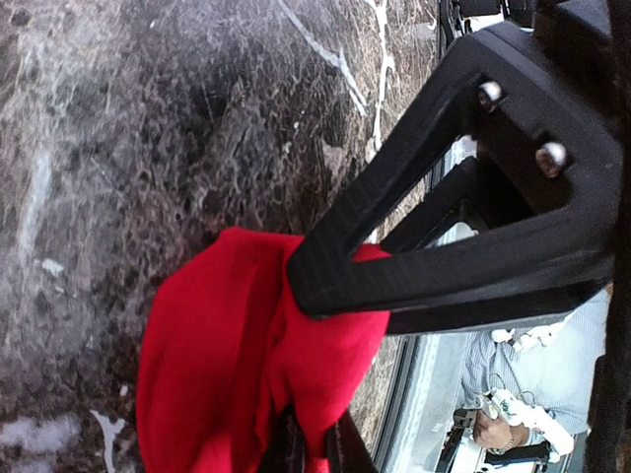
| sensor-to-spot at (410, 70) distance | 19.9 cm |
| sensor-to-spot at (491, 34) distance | 6.5 cm |
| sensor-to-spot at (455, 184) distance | 10.2 cm |
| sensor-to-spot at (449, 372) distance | 41.3 cm |
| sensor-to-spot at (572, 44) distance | 5.2 cm |
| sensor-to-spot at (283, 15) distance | 9.0 cm |
